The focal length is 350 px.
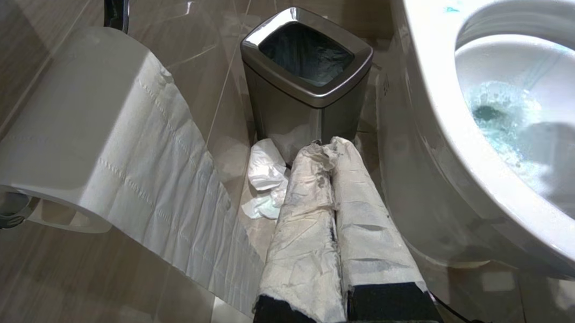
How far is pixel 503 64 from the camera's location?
59.7 centimetres

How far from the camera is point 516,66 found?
595 mm

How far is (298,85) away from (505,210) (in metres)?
0.376

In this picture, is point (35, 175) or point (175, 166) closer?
point (35, 175)

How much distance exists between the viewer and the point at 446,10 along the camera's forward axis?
515 mm

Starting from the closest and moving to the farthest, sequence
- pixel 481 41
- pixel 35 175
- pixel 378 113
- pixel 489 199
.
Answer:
pixel 35 175, pixel 489 199, pixel 481 41, pixel 378 113

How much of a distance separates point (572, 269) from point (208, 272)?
1.124 ft

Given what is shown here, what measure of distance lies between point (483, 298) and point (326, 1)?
854mm

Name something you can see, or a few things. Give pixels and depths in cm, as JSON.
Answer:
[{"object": "bowl", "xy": [432, 107], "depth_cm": 42.3}, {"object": "paper roll", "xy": [83, 128], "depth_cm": 16.9}]

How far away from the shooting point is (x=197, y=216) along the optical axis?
0.275m

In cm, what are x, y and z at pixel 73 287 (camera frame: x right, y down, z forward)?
(-17.3, 10.2, 28.3)

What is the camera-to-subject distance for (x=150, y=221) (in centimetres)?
20.9

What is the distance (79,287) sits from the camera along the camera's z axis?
0.953 ft

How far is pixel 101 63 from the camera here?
193mm

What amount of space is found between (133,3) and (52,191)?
25.4 cm

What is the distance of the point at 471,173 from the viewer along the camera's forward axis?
369 mm

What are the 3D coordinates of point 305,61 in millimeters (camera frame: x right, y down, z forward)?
(40, -215, 757)

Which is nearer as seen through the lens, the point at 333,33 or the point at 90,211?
the point at 90,211
